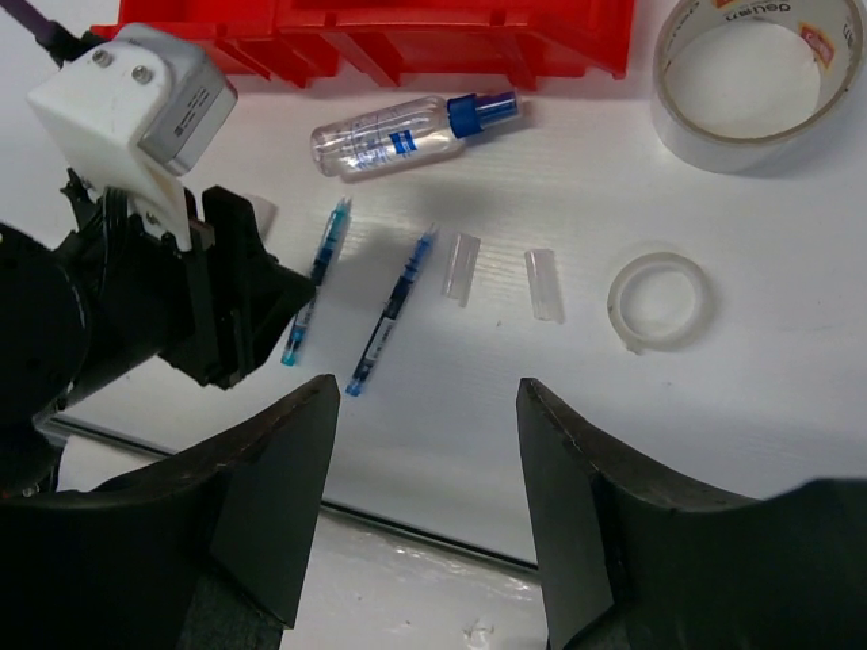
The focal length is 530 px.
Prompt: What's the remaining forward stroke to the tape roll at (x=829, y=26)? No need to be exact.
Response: 0.18m

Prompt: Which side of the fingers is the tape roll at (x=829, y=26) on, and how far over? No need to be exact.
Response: 0.18m right

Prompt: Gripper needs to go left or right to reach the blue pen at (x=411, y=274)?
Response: Left

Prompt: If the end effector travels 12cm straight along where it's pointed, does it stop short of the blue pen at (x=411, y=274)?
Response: Yes

